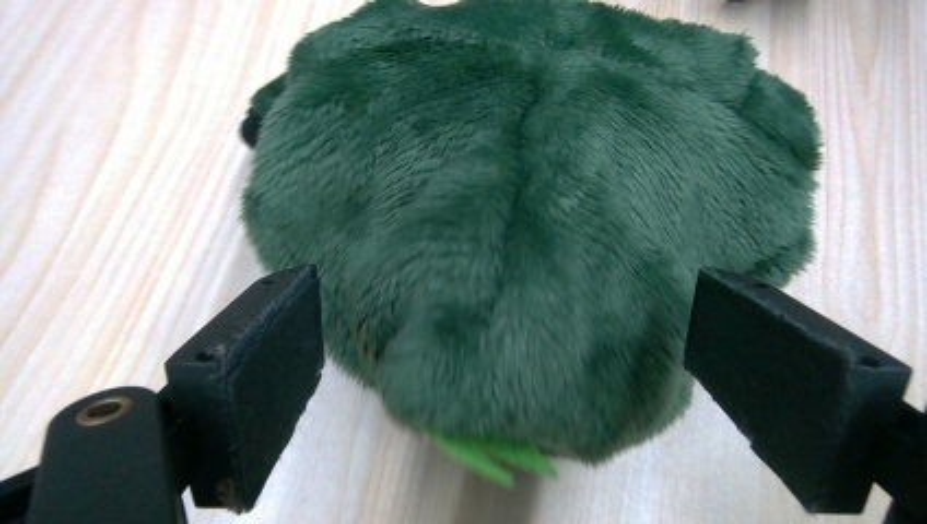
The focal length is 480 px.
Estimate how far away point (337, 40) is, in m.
0.12
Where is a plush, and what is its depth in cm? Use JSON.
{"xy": [525, 219], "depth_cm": 11.2}
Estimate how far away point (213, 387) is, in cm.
6.3
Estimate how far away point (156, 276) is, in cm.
16.5
